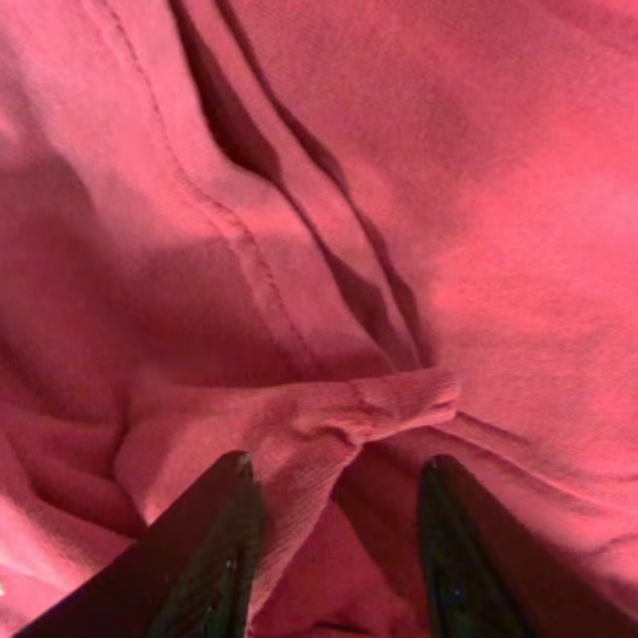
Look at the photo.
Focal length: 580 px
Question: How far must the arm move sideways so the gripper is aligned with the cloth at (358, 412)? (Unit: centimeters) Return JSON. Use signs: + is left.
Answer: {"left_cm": -0.5}

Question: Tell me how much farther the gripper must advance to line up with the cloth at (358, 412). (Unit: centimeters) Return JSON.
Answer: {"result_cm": 2.5}

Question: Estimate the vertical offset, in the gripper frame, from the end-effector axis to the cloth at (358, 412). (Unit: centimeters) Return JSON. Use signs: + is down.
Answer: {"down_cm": -0.6}

